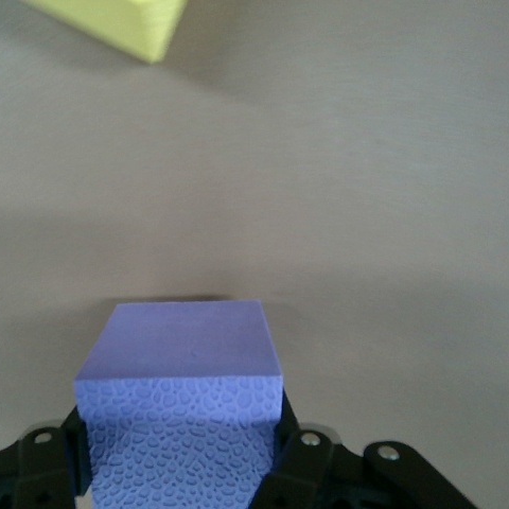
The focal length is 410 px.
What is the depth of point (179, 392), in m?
0.122
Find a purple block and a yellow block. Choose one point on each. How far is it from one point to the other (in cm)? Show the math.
Purple block: pixel (180, 379), depth ~ 12.1 cm
Yellow block: pixel (140, 27), depth ~ 13.6 cm
Difference across the image ~ 11.4 cm
Depth difference = 13.6 - 12.1 = 1.5 cm
Distance = sqrt(difference across the image**2 + depth difference**2) = sqrt(11.4**2 + 1.5**2) = 11.5 cm
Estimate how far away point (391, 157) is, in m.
0.185
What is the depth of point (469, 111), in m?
0.184
